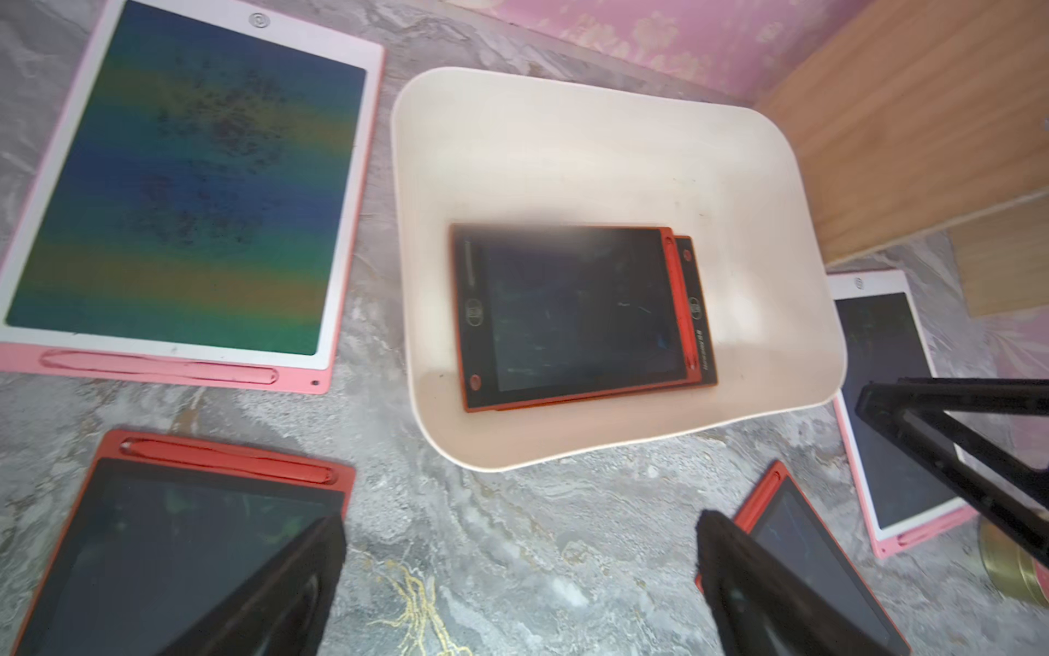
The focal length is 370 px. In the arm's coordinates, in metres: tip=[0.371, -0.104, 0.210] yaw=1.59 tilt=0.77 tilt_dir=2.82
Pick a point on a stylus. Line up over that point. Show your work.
Stylus: at (151, 449)
Going straight down, the gripper lands at: (439, 459)
Error right in the image: about -0.175 m
Error up in the image: about 0.009 m
Image right, in the arm's axes = (cos(yaw), sin(yaw)) = (cos(1.59), sin(1.59)) = (-0.019, 1.000)
Image up, in the arm's axes = (-sin(yaw), cos(yaw)) = (-1.000, -0.019)
Move = error right * image right + error up * image up = -0.175 * (-0.019, 1.000) + 0.009 * (-1.000, -0.019) = (-0.006, -0.175) m
Goal = tip + move = (0.371, -0.104) + (-0.006, -0.175) = (0.365, -0.279) m
Length of the move = sqrt((-0.006)^2 + (-0.175)^2) = 0.175 m
Lined up before the move (within 0.02 m)? 0.175 >= 0.02, so no
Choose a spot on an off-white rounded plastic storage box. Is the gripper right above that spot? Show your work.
Off-white rounded plastic storage box: at (519, 148)
Going straight down, the gripper lands at: (439, 459)
Error right in the image: about 0.056 m
Error up in the image: about 0.248 m
Image right, in the arm's axes = (cos(yaw), sin(yaw)) = (cos(1.59), sin(1.59)) = (-0.019, 1.000)
Image up, in the arm's axes = (-sin(yaw), cos(yaw)) = (-1.000, -0.019)
Move = error right * image right + error up * image up = 0.056 * (-0.019, 1.000) + 0.248 * (-1.000, -0.019) = (-0.249, 0.051) m
Goal = tip + move = (0.371, -0.104) + (-0.249, 0.051) = (0.122, -0.053) m
Length of the move = sqrt((-0.249)^2 + 0.051^2) = 0.254 m
Lined up (within 0.02 m)? 0.254 >= 0.02, so no
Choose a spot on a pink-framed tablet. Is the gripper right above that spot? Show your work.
Pink-framed tablet: at (176, 269)
Going straight down, the gripper lands at: (439, 459)
Error right in the image: about -0.180 m
Error up in the image: about 0.117 m
Image right, in the arm's axes = (cos(yaw), sin(yaw)) = (cos(1.59), sin(1.59)) = (-0.019, 1.000)
Image up, in the arm's axes = (-sin(yaw), cos(yaw)) = (-1.000, -0.019)
Move = error right * image right + error up * image up = -0.180 * (-0.019, 1.000) + 0.117 * (-1.000, -0.019) = (-0.114, -0.182) m
Goal = tip + move = (0.371, -0.104) + (-0.114, -0.182) = (0.257, -0.286) m
Length of the move = sqrt((-0.114)^2 + (-0.182)^2) = 0.215 m
Lined up (within 0.02 m)? 0.215 >= 0.02, so no
